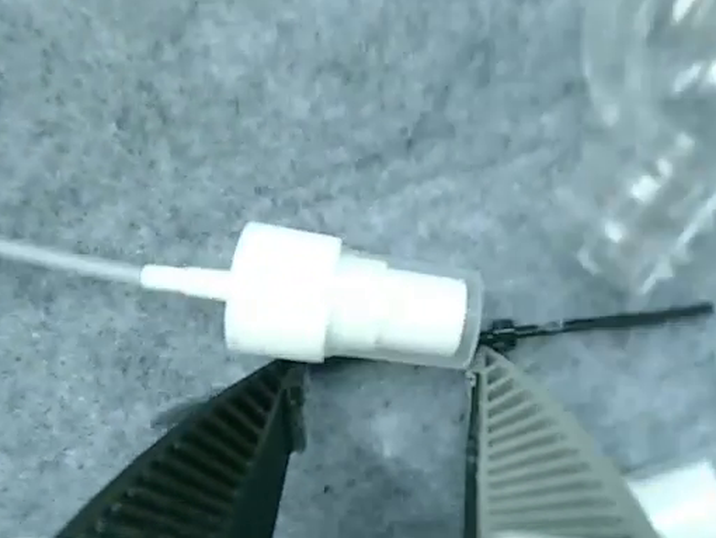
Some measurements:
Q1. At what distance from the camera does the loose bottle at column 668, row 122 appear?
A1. About 10.5 cm from the camera.

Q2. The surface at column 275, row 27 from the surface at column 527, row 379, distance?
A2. They're about 7.4 cm apart.

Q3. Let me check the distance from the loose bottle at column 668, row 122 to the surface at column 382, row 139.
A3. Around 4.6 cm.

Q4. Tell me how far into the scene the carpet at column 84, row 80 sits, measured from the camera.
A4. About 11.0 cm.

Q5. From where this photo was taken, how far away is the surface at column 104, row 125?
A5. That's 11.3 cm.

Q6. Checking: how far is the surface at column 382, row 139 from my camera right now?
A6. Its depth is about 10.9 cm.

